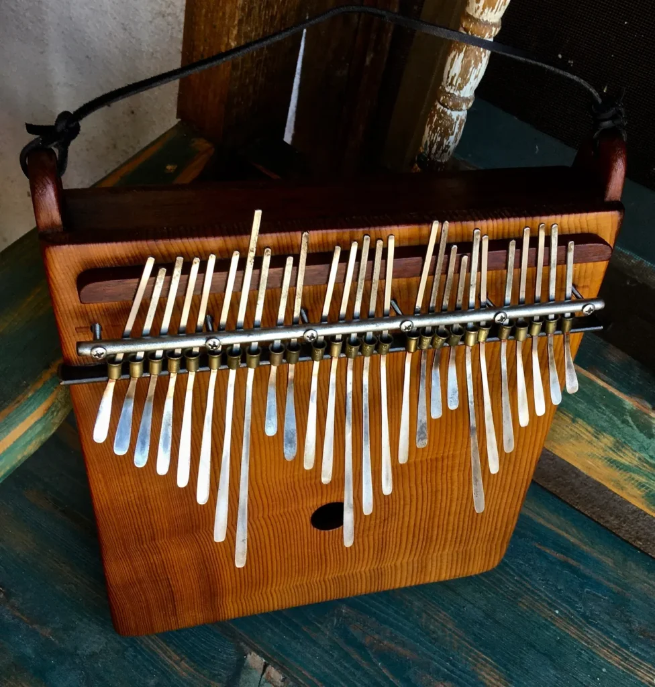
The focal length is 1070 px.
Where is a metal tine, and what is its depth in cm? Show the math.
Location: (230, 389)
Opposite edges: (217, 540), (255, 210)
Apparent size = √((255 − 217)² + (540 − 210)²) = 332 px
Actual size ≈ 13.7 cm
Depth = focal length × actual size ÷ apparent size = 1070 × 13.7 ÷ 332 = 44.2 cm
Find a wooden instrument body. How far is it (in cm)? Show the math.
Location: (280, 489)
Opposite edges: (107, 563), (577, 172)
Apparent size = √((577 − 107)² + (563 − 172)²) = 611 px
Actual size ≈ 27.7 cm
Depth = focal length × actual size ÷ apparent size = 1070 × 27.7 ÷ 611 = 48.5 cm
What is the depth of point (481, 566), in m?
0.58
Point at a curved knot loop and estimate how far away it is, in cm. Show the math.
Location: (52, 139)
Opposite edges: (21, 165), (76, 119)
Apparent size = √((76 − 21)² + (165 − 119)²) = 72 px
Actual size ≈ 2.8 cm
Depth = focal length × actual size ÷ apparent size = 1070 × 2.8 ÷ 72 = 41.6 cm
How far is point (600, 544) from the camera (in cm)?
62.6
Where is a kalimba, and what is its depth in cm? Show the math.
Location: (317, 371)
Opposite edges: (86, 453), (606, 263)
Apparent size = √((606 − 86)² + (453 − 263)²) = 554 px
Actual size ≈ 23.7 cm
Depth = focal length × actual size ÷ apparent size = 1070 × 23.7 ÷ 554 = 45.8 cm
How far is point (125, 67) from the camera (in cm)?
61.5
